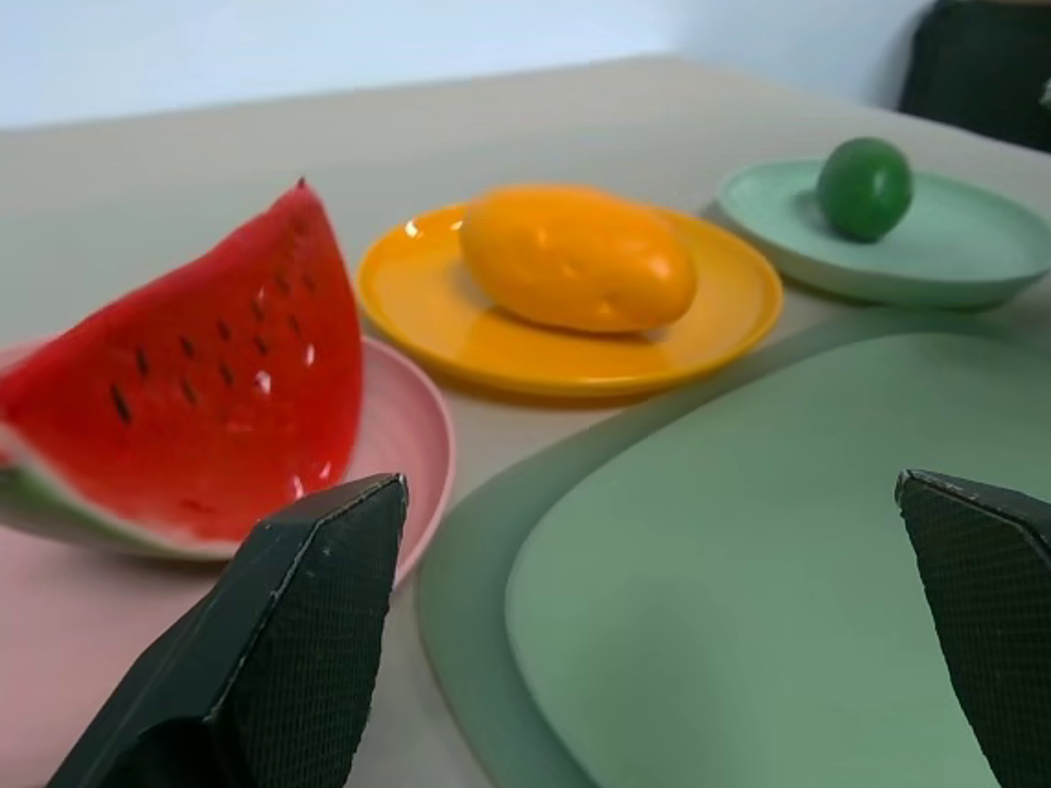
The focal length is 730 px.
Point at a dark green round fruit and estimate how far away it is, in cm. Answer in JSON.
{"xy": [866, 183], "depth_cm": 40.9}
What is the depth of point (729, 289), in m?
0.353
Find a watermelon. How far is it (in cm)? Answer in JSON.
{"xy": [194, 407], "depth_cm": 18.4}
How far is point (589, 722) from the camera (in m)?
0.171
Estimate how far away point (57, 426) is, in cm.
14.6
